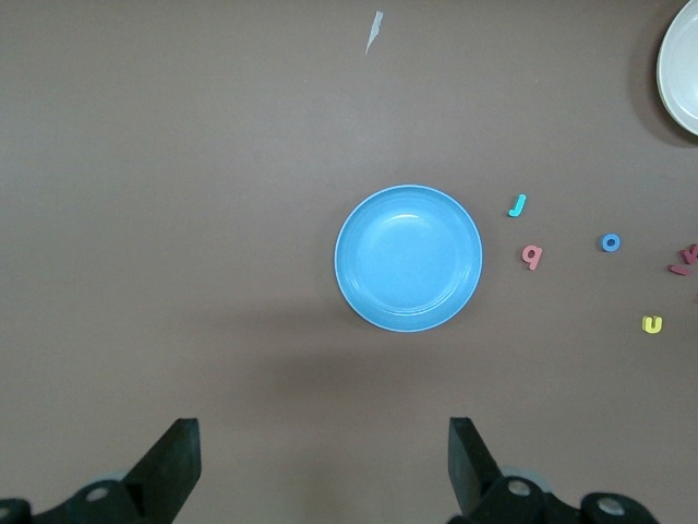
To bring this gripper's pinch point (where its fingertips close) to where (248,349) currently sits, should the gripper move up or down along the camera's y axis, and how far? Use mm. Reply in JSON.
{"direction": "down", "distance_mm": 57}

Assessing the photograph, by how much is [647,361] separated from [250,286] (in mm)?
587

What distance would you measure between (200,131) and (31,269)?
1.008 feet

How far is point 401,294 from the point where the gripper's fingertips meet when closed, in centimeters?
43.4

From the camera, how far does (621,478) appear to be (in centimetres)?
63.9

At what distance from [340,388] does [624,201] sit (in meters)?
0.478

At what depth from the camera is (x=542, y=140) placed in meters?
0.570

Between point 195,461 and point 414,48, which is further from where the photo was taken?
point 414,48

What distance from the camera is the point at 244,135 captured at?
1.851 ft

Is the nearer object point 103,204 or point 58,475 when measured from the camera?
point 103,204

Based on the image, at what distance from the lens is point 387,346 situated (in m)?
0.606

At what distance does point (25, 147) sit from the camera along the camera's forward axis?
563 millimetres

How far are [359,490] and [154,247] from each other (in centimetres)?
46.7

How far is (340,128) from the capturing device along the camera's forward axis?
1.852ft

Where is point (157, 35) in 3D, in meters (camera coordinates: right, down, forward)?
(-0.253, -0.301, 0.545)

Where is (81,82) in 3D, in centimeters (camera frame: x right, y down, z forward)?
(-35.7, -24.3, 55.2)

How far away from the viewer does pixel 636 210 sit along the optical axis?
1.917ft

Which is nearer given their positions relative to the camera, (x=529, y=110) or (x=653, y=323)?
(x=529, y=110)

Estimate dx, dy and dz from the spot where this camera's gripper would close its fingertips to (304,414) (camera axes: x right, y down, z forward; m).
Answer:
(-0.059, 0.154, 0.454)

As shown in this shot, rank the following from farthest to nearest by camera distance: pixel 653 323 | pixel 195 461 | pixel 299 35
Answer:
pixel 653 323 → pixel 299 35 → pixel 195 461

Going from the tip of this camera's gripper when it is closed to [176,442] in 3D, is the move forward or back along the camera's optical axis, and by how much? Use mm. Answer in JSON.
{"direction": "back", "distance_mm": 34}

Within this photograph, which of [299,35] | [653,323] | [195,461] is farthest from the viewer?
[653,323]

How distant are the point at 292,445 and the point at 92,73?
58.3cm

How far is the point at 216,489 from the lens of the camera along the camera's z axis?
63.4cm

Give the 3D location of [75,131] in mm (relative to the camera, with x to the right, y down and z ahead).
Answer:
(-370, -181, 560)

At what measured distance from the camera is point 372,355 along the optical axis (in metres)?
0.608

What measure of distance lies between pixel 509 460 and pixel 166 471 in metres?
0.632
